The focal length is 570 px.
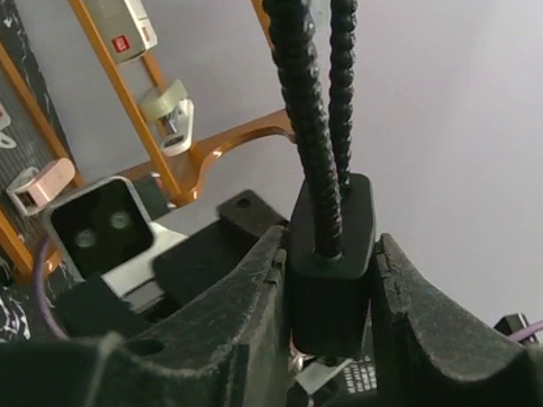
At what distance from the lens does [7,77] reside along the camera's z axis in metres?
0.610

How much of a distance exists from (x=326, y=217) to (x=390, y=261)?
0.018 meters

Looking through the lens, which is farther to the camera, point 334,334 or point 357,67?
point 357,67

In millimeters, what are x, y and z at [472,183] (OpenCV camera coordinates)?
(268, -26, 724)

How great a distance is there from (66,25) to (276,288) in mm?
743

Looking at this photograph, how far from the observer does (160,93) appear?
540 mm

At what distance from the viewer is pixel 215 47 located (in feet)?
2.508

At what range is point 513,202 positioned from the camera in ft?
2.367

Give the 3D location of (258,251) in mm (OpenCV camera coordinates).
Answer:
(-2, 11, 130)

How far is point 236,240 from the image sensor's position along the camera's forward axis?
0.859ft

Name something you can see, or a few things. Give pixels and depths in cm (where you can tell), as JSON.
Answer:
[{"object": "long cable shackle", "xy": [306, 54]}, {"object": "black padlock", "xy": [330, 283], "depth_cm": 12.1}]

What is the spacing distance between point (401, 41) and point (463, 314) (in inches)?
26.66

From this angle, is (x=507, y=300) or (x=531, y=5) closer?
(x=531, y=5)

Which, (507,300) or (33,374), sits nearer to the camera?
(33,374)

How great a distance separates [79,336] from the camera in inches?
8.88

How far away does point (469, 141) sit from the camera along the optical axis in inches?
28.15

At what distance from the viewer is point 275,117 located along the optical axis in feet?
2.021

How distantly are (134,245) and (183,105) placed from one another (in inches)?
12.72
